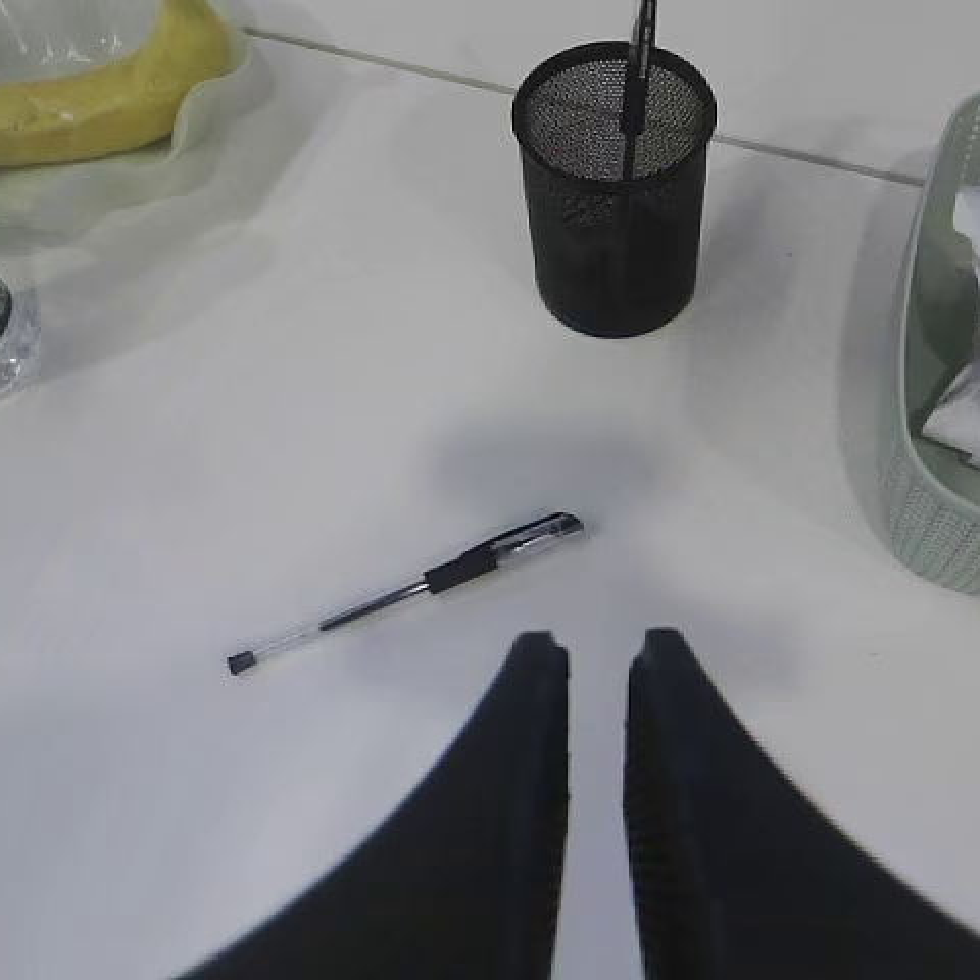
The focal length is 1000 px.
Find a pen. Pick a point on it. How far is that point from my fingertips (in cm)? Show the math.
Where the fingertips would meet: pixel (589, 661), depth ≈ 12.1 cm
Pen: pixel (540, 535), depth ≈ 42.2 cm
Ahead = object depth − fingertip depth = 42.2 − 12.1 = 30.1 cm
Right of the fingertips ≈ -2.4 cm
Down from the fingertips ≈ 1.0 cm
Total distance = √(ahead² + right² + down²) = √(30.1² + (-2.4)² + 1.0²) = 30.2 cm
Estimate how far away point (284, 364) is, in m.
0.475
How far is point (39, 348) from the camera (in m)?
0.482
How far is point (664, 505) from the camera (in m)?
0.429
